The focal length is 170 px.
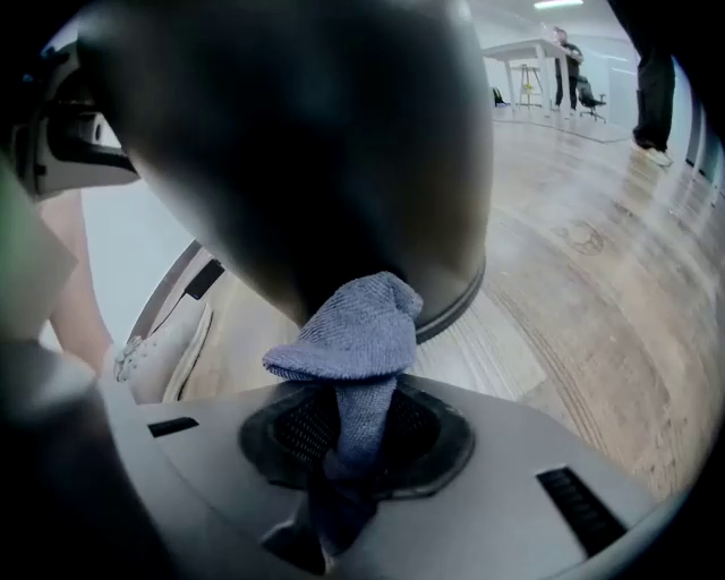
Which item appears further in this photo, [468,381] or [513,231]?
[513,231]

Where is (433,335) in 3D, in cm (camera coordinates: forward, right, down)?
(11.9, 5.4, 3.5)

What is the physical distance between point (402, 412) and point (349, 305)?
60 mm

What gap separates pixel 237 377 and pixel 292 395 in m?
0.156

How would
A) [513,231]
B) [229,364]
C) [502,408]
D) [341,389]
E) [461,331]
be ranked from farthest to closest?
1. [229,364]
2. [513,231]
3. [461,331]
4. [341,389]
5. [502,408]

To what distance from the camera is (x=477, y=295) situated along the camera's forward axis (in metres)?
0.123

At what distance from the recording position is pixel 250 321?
0.211m

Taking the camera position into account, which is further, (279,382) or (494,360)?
(279,382)

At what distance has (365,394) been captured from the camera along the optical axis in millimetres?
76

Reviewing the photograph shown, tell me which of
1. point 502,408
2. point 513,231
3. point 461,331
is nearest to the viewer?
point 502,408

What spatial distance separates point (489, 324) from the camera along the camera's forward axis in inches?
4.15

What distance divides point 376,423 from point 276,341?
0.137m

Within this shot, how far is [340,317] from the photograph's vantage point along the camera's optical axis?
3.19 inches

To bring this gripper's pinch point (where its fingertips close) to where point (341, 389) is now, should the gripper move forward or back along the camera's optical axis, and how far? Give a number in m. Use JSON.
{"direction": "back", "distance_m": 0.028}

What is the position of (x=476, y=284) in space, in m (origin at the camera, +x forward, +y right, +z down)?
(0.120, 0.091, -0.003)

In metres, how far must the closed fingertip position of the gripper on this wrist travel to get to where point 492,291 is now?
0.124

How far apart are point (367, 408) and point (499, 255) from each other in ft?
0.545

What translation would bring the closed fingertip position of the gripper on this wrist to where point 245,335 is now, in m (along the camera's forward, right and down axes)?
(0.091, -0.146, 0.010)

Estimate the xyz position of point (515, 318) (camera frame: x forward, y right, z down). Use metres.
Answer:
(0.098, 0.113, 0.022)

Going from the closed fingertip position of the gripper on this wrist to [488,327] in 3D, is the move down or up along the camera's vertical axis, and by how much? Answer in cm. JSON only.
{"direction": "up", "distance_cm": 2.5}

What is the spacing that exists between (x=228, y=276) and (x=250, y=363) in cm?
29.6

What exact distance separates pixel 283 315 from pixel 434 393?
17.7 cm

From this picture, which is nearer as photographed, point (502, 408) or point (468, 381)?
point (502, 408)

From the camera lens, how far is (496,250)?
13.8 centimetres

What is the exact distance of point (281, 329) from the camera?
0.180m

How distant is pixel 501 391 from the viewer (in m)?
0.078

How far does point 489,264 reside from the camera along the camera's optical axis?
0.133 meters
